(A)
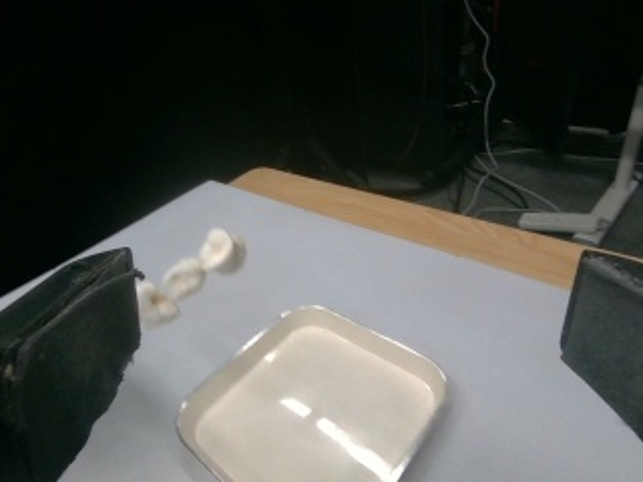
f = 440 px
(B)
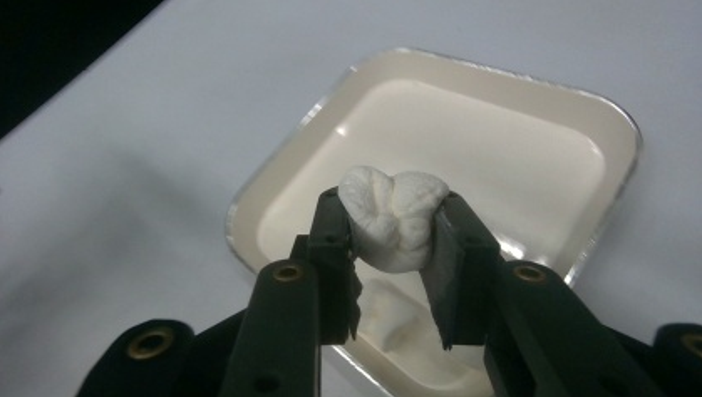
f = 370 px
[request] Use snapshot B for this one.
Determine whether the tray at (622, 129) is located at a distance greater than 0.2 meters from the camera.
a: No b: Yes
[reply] a
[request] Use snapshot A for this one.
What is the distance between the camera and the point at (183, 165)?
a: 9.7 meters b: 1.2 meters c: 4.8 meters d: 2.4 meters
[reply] b
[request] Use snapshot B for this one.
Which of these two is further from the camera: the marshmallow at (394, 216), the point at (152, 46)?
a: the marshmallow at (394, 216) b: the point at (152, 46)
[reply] b
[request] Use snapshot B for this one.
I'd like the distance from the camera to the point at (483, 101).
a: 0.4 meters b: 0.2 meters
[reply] b
